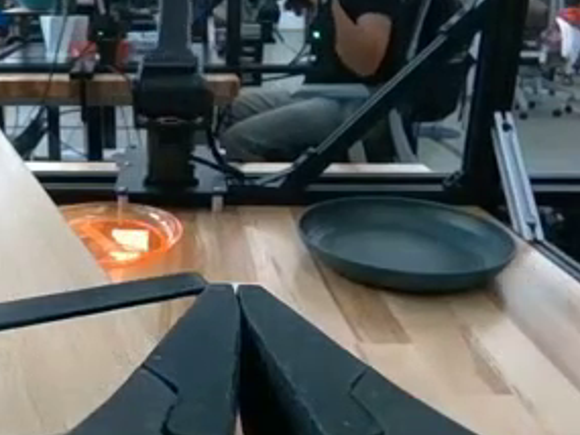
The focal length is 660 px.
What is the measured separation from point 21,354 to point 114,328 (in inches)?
1.22

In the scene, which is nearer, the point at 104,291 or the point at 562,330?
the point at 104,291

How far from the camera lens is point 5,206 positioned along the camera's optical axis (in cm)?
29.7

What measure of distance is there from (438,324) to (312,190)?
0.285m

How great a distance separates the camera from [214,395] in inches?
2.66

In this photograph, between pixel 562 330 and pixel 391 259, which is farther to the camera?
pixel 391 259

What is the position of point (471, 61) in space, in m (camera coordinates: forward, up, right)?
(0.799, 0.181, 0.205)

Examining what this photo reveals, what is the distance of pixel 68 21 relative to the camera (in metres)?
1.959

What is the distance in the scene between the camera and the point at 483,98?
77.2cm

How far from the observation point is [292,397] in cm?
7.3

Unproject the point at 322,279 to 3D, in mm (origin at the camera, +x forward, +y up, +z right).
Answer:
(607, -55, 27)

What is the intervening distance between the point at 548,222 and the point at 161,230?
44.5cm

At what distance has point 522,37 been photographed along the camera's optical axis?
75.1cm

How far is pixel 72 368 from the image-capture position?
0.182 meters

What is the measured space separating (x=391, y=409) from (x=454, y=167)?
837 millimetres

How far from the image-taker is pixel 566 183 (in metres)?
0.821

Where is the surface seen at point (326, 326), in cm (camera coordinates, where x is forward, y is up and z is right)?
(52.6, -8.4, 2.6)

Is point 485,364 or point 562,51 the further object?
point 562,51

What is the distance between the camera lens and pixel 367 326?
53.2 centimetres

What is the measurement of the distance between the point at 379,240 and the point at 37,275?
0.493 meters

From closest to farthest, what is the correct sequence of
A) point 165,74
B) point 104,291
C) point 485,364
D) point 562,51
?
1. point 104,291
2. point 485,364
3. point 165,74
4. point 562,51

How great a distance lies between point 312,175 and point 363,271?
221 mm

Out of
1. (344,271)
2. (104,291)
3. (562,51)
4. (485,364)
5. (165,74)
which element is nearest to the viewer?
(104,291)
